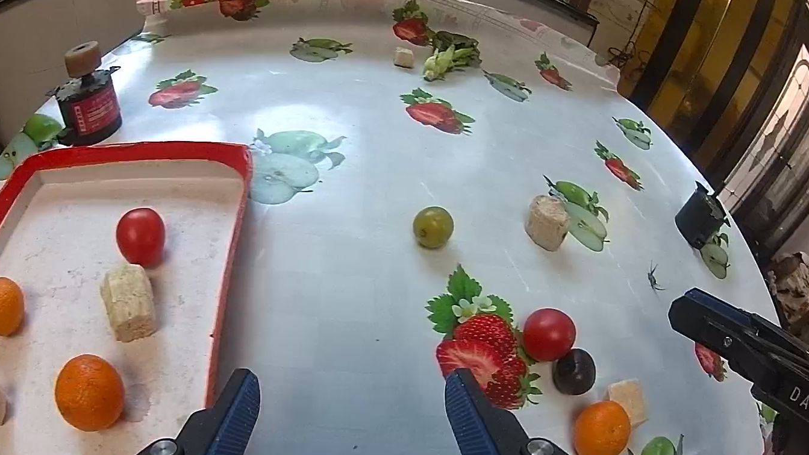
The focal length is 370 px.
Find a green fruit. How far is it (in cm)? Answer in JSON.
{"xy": [432, 226], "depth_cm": 22.3}
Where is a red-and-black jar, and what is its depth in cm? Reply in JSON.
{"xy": [88, 104], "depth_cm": 23.5}
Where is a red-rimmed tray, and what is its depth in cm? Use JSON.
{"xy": [189, 275], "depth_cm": 20.1}
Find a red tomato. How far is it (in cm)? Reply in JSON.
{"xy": [140, 237], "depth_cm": 18.3}
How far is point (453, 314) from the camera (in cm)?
21.3
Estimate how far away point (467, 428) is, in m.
0.093
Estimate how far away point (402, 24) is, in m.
0.475
